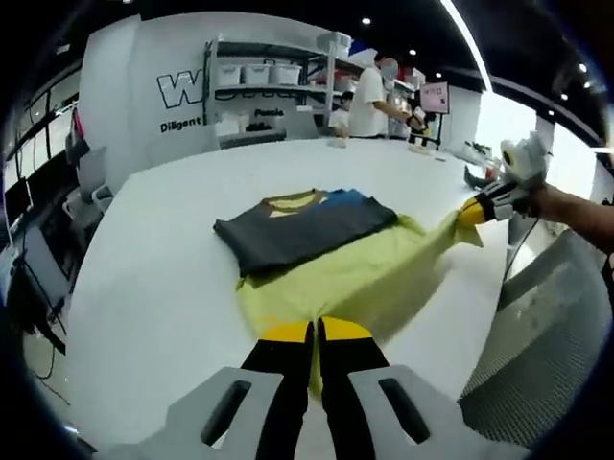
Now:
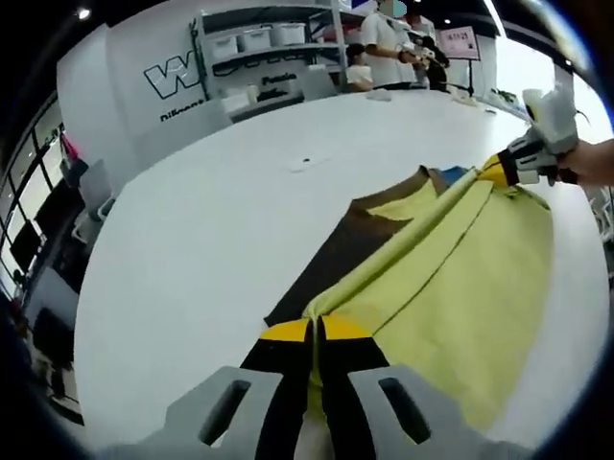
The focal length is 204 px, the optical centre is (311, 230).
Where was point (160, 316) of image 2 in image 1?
[163, 233]
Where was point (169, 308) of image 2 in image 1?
[169, 229]
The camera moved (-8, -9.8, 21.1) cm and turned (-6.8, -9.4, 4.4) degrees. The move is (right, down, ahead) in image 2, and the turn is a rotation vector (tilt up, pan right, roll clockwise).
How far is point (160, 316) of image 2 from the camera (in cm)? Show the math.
Same point in image 1: (163, 233)
Lens distortion: too large to triangulate
Depth by eye ≈ 14.3 cm
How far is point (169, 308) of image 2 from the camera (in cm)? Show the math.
Same point in image 1: (169, 229)
Lens distortion: too large to triangulate
Depth by eye ≈ 15.2 cm
